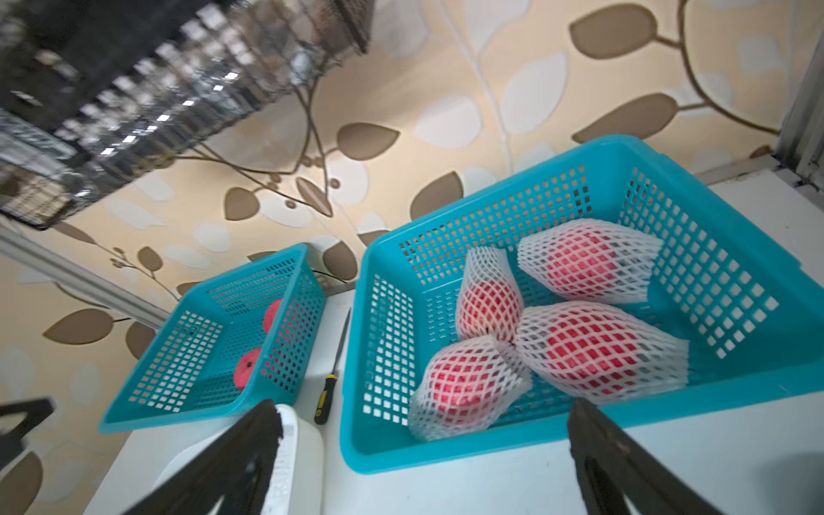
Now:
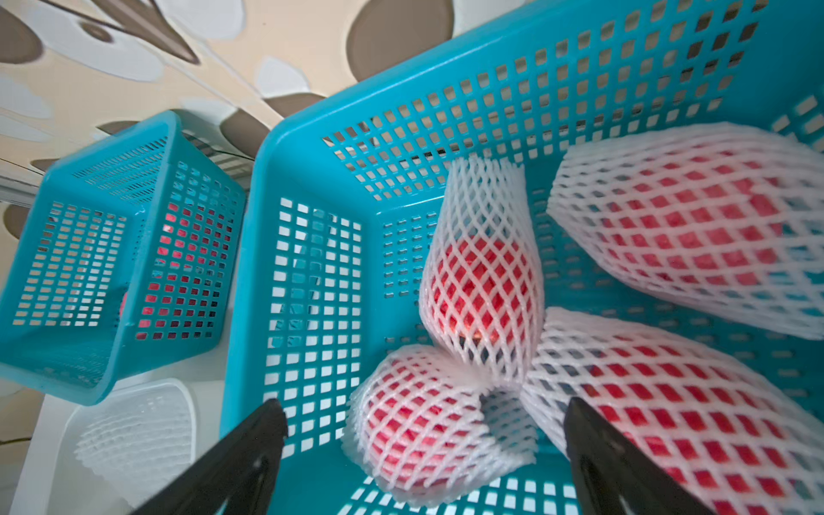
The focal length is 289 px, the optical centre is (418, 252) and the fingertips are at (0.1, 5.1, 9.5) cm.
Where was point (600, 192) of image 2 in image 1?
[544, 252]
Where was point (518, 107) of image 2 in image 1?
[497, 224]
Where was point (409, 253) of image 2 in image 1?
[444, 313]
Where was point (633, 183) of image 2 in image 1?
[556, 245]
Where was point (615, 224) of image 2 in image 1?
[552, 266]
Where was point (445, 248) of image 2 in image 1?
[471, 288]
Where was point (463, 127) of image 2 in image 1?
[470, 235]
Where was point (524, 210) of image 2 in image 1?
[508, 268]
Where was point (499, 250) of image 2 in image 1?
[500, 285]
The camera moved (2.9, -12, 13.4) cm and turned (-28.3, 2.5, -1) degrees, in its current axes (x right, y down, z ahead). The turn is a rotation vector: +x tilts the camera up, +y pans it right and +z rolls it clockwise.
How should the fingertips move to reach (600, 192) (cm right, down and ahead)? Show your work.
Match in image 1: (544, 252)
Lens distortion: small
Corrected for the turn = (544, 252) rotated by (28.3, -2.5, 1) degrees = (546, 101)
Shift in y = 101 - 192 = -91 px
Pixels from centre = 101 - 252 = -151 px
Depth = (focal length · move down - pixels from centre · move ahead) / shift = (289 · (-12) - (-151) · 13.4) / (-91) = (-3468 - (-2023.4)) / (-91) = -1444.6 / (-91) = 15.9 cm
Right of the camera ≈ 10.0 cm
Down from the camera ≈ -3.1 cm
From the fingertips = (right, down, depth) - fingertips = (10.0, -3.1, 15.9) - (0.1, 5.1, 9.5) = (9.9, -8.2, 6.4) cm
Between the fingers? no
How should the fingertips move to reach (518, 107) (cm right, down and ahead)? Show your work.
Match in image 1: (497, 224)
Lens distortion: small, but non-square pixels can throw off triangulation
Estimated depth ≈ 18.6 cm
Right of the camera ≈ 6.4 cm
Down from the camera ≈ -8.7 cm
From the fingertips = (right, down, depth) - fingertips = (6.4, -8.7, 18.6) - (0.1, 5.1, 9.5) = (6.3, -13.8, 9.1) cm
Between the fingers? no
